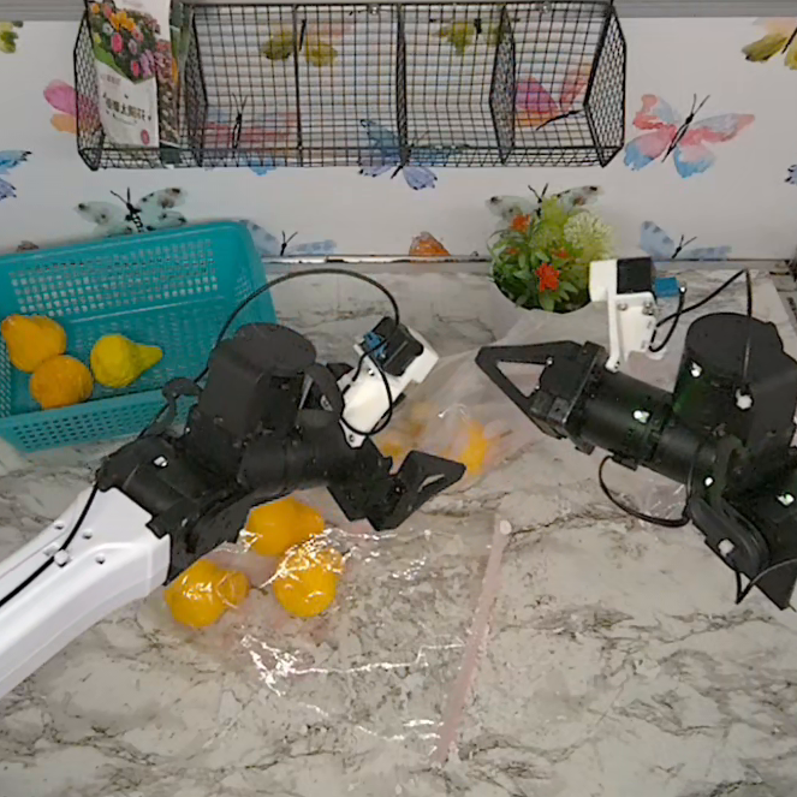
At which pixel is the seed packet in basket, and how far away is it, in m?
(129, 47), 0.907 m
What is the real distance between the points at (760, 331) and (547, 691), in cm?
46.2
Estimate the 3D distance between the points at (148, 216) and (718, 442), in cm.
84.6
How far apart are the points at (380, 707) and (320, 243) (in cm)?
64.0
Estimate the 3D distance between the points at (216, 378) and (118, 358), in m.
0.52
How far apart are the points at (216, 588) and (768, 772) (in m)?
0.54
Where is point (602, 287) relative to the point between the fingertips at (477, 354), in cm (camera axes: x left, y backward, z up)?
-8.6, 4.4, 4.9
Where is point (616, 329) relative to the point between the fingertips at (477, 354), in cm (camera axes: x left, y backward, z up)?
-9.2, 5.7, 1.8
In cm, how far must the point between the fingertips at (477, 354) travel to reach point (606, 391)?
11.3
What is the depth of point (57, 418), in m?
0.99
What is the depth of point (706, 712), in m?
0.86
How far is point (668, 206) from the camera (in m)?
1.18
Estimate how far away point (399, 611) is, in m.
0.93
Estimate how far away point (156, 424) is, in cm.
62.7
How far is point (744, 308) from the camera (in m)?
1.19
